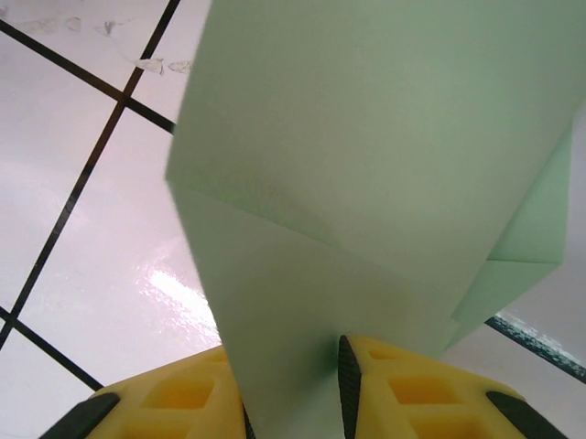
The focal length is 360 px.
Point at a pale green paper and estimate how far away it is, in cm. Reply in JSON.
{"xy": [527, 251], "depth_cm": 10.9}
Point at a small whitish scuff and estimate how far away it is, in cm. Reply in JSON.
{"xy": [153, 64], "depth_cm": 13.3}
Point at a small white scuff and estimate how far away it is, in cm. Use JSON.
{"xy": [74, 22], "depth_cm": 13.9}
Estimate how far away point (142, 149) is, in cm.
13.4
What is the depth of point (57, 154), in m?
0.14
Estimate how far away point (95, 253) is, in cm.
13.8
